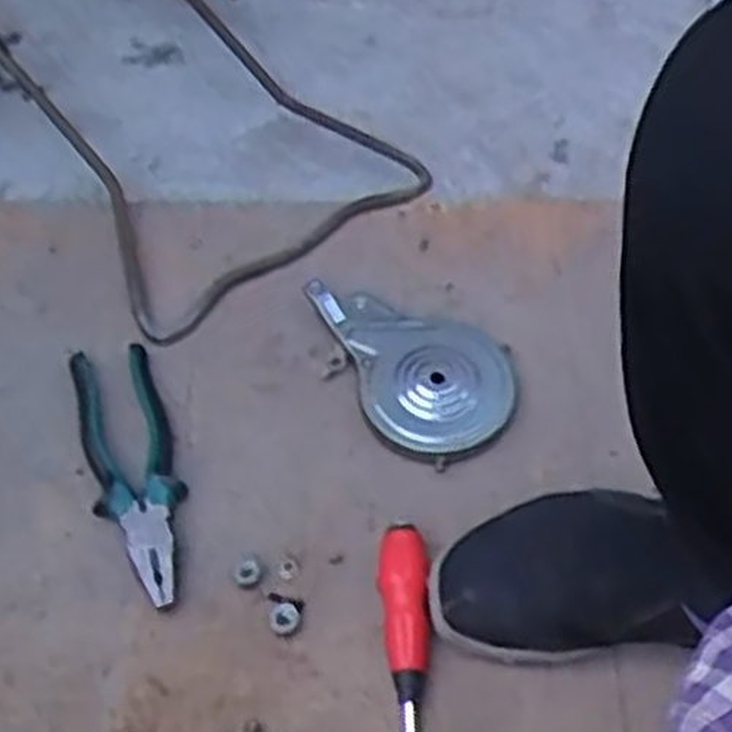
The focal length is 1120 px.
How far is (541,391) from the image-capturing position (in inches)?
31.49

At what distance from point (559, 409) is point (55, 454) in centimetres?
34.7

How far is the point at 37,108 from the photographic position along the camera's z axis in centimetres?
93.8

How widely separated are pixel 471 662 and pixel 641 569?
0.392 feet

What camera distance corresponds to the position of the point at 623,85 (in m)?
1.00

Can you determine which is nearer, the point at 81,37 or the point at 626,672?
the point at 626,672

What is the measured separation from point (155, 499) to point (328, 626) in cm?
13.8

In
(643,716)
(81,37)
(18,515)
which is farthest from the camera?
(81,37)

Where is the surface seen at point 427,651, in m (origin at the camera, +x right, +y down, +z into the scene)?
(0.037, 0.173, 0.670)

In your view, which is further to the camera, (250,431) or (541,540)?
(250,431)

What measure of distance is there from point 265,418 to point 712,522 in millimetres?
361

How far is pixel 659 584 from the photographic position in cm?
64.8

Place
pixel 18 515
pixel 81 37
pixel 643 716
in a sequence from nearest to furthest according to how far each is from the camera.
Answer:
pixel 643 716 → pixel 18 515 → pixel 81 37

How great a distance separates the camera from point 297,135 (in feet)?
3.14

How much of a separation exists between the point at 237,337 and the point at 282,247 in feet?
0.29

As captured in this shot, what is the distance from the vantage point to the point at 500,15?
1.09m

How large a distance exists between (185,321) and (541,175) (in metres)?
0.33

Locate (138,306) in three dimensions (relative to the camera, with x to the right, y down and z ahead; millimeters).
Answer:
(-163, -42, 824)

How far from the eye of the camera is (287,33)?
3.427 feet

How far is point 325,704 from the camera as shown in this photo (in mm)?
670

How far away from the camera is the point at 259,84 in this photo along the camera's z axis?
101.5cm

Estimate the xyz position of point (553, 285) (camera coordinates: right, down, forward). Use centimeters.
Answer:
(14.3, -6.1, 85.0)

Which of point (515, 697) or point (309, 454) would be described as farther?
point (309, 454)
